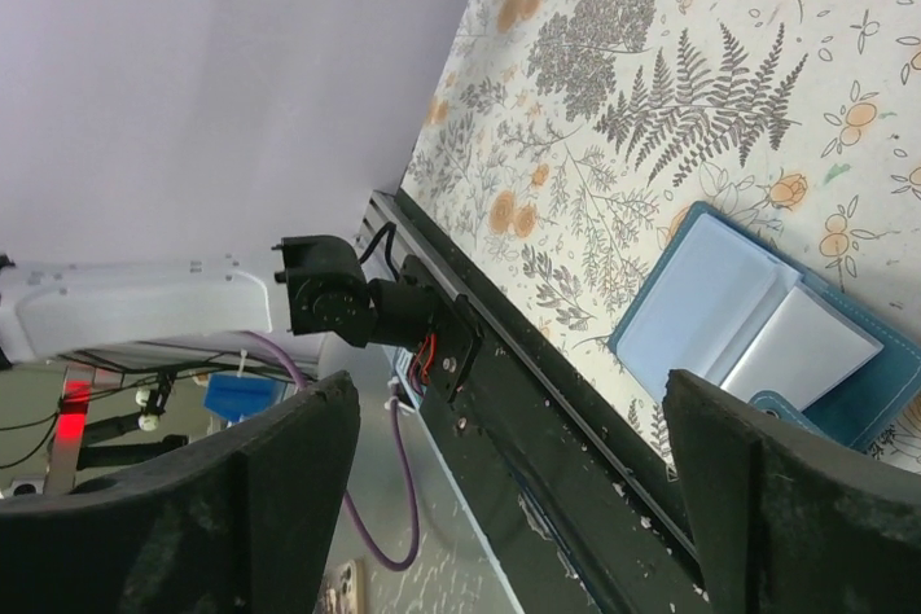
Lateral offset direction of the blue card holder near x=862, y=406 relative to the TCP: left or right?
A) left B) right
B)

Say the depth of the blue card holder near x=862, y=406.
A) 207 mm B) 399 mm C) 107 mm
A)

